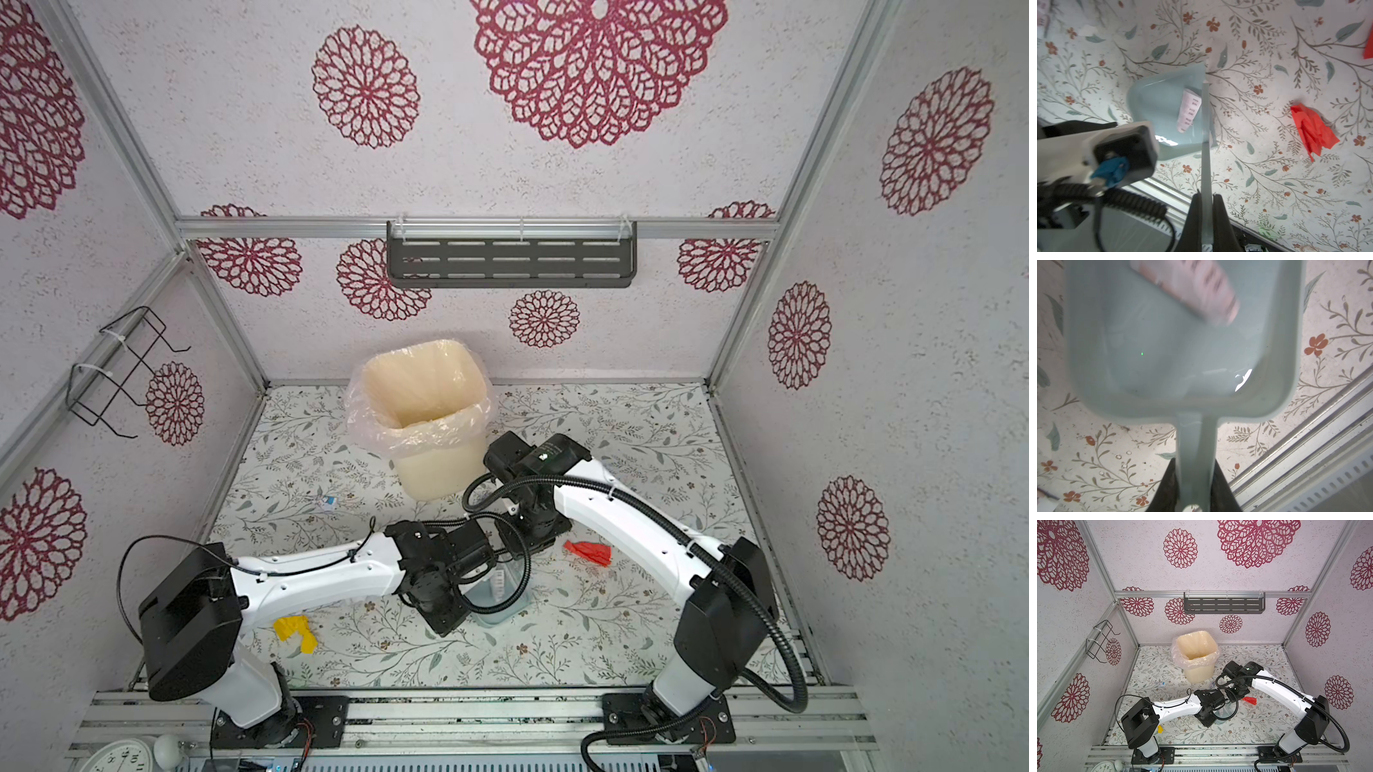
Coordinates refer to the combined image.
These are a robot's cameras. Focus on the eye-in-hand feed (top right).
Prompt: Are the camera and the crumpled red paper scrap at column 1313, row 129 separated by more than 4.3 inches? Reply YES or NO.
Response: YES

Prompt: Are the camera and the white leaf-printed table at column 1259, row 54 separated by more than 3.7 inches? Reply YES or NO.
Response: YES

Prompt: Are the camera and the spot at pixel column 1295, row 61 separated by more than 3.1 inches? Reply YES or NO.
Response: YES

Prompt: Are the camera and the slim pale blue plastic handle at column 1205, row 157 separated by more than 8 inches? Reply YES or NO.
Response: NO

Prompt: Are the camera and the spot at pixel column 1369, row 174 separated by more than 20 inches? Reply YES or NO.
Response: NO

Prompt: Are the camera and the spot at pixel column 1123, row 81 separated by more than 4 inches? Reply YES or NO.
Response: YES

